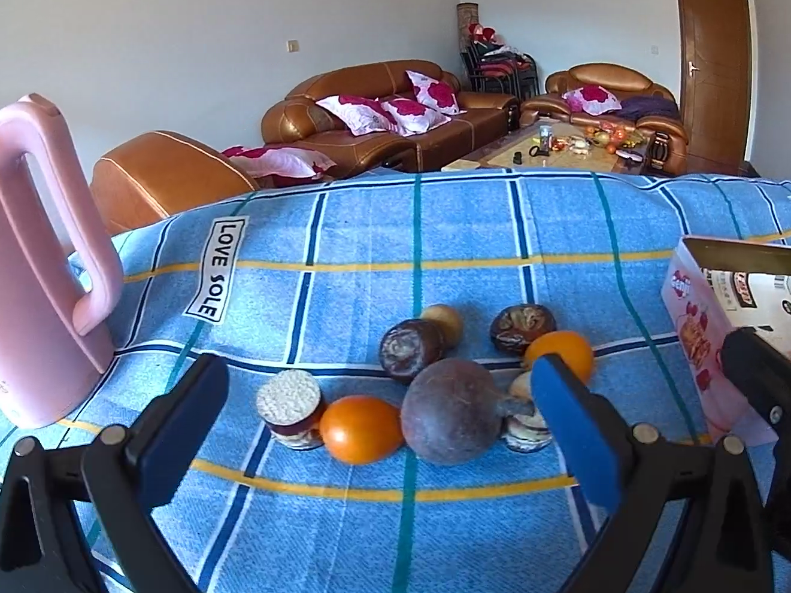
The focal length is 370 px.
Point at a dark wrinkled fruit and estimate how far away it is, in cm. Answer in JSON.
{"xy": [413, 343], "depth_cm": 19.3}
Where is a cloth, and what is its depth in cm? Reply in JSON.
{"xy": [280, 532], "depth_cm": 12.3}
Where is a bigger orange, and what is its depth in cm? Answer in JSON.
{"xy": [576, 351], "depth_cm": 16.6}
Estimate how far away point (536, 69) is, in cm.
348.5
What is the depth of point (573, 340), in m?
0.17
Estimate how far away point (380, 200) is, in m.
0.29
